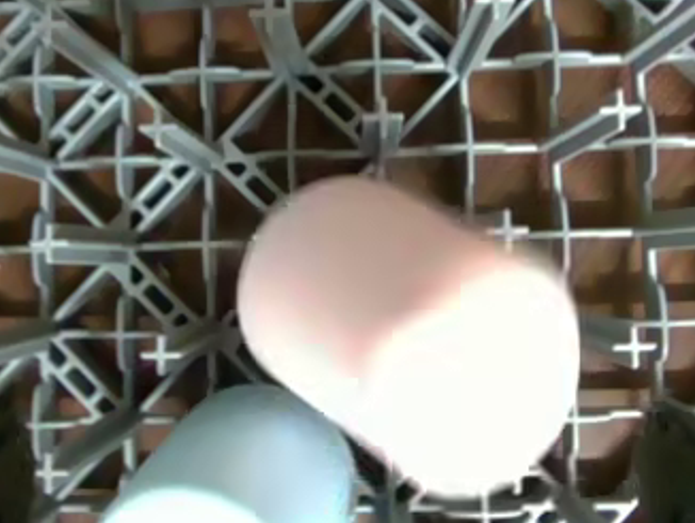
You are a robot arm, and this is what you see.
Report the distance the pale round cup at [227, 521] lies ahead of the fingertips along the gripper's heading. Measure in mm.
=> about 59 millimetres
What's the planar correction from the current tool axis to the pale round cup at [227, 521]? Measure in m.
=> 0.024 metres left; 0.077 metres down
